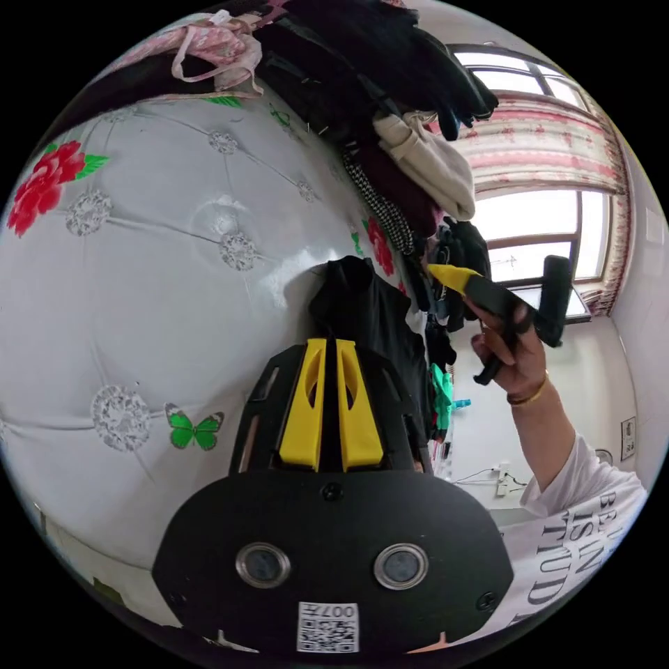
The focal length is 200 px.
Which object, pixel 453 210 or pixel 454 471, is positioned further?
pixel 454 471

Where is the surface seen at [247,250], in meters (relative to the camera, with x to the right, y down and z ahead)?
(-0.064, -0.065, 0.122)

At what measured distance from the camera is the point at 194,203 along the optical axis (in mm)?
86

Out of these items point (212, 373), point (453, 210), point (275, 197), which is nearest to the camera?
point (212, 373)

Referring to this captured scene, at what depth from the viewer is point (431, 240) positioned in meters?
0.45

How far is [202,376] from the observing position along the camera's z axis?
91 mm

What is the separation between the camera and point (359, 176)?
0.28m

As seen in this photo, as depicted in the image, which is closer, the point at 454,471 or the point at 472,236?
the point at 472,236

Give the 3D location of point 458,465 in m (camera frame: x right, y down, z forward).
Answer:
(0.966, 0.997, 1.186)

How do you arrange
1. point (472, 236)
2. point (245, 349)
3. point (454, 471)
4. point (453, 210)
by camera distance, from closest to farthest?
point (245, 349) → point (453, 210) → point (472, 236) → point (454, 471)

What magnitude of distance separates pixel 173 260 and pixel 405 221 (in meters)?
0.43

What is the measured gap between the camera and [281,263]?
14.9cm

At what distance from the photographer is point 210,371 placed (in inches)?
3.77

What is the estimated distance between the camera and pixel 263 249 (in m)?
0.13

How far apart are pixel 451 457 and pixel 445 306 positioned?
1448 mm

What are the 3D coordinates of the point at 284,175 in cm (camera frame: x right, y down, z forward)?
(-5.4, -17.1, 15.4)

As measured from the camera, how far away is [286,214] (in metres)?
0.16

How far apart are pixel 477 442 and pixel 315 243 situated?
1829mm

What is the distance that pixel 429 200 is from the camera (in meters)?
0.29

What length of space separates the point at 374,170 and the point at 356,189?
5.4 centimetres

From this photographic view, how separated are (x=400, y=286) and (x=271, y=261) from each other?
0.38 meters

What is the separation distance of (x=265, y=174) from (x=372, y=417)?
0.21 meters
